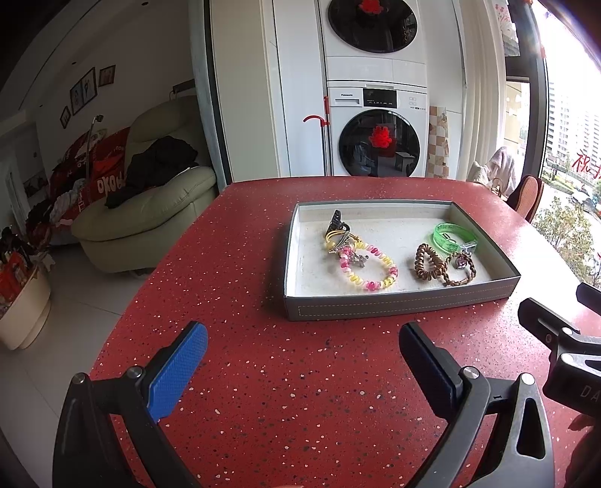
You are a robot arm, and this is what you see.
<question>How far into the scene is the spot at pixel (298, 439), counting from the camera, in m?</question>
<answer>0.136 m, roughly.</answer>
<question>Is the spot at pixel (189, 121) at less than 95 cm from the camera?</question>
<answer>nope</answer>
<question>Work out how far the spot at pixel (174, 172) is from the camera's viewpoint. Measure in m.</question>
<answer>I'd say 1.060 m.</answer>
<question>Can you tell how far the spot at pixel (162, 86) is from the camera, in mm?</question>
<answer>That's 1388 mm.</answer>
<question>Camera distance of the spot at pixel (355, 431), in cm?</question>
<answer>13.7 cm or so.</answer>
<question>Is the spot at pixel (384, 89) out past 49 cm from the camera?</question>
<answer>yep</answer>
